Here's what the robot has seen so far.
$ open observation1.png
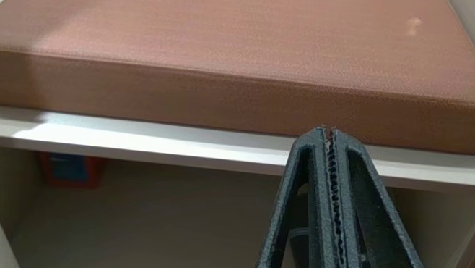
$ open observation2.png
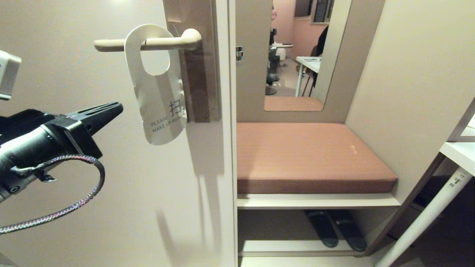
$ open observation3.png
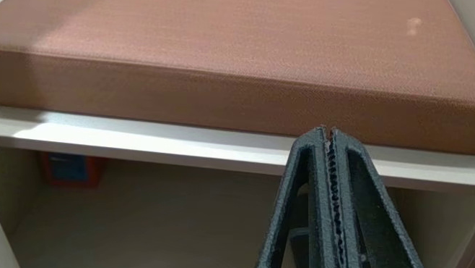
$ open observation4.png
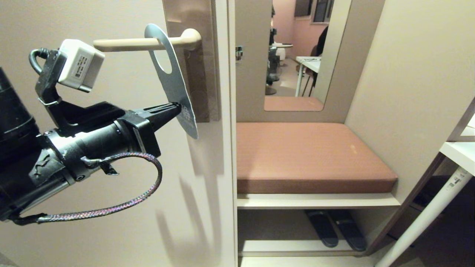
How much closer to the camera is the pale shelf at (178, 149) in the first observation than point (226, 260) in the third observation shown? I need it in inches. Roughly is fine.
11
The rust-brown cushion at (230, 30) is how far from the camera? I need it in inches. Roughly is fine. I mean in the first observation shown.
25
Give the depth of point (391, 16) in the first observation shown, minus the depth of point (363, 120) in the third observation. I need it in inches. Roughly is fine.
5
